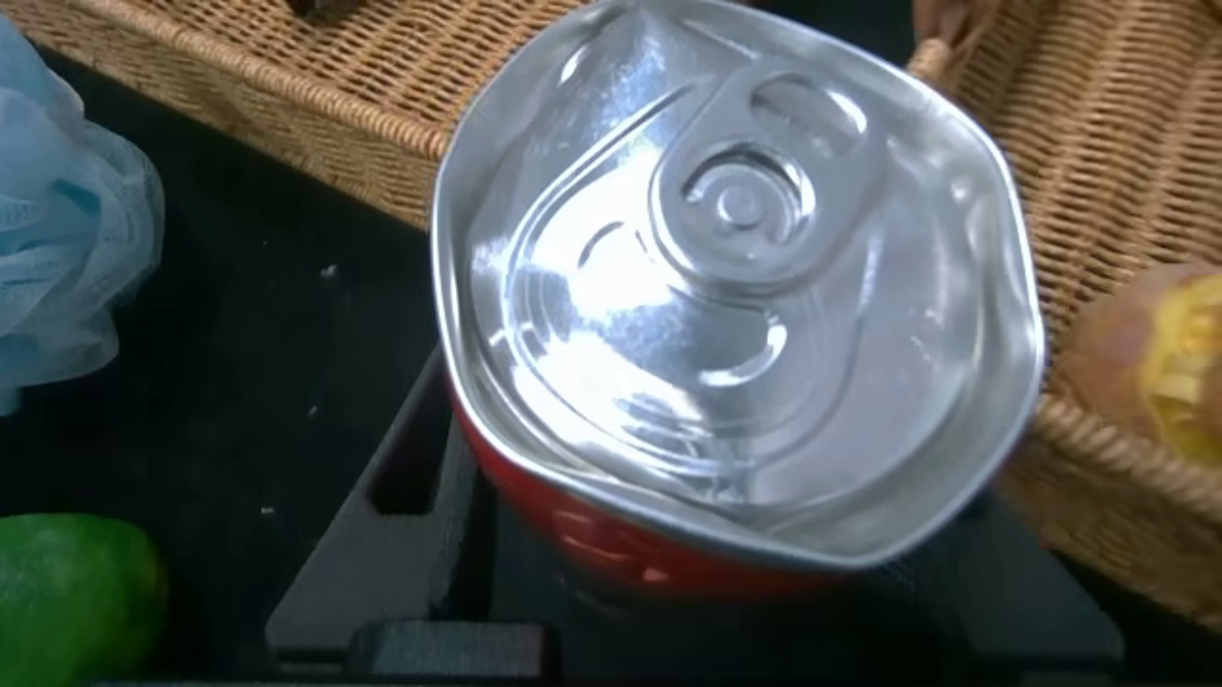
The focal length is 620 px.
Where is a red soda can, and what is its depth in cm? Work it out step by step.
Position in the image: (736, 287)
Edges: (435, 304), (1034, 289)
Size in the image = √((1034 - 435)² + (304 - 289)²) = 599 px
True size ≈ 8.1 cm
Distance from the camera = focal length × true size / size in the image = 620 × 8.1 / 599 = 8.4 cm
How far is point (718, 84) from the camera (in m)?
0.10
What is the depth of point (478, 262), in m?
0.09
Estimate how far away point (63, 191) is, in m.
0.20
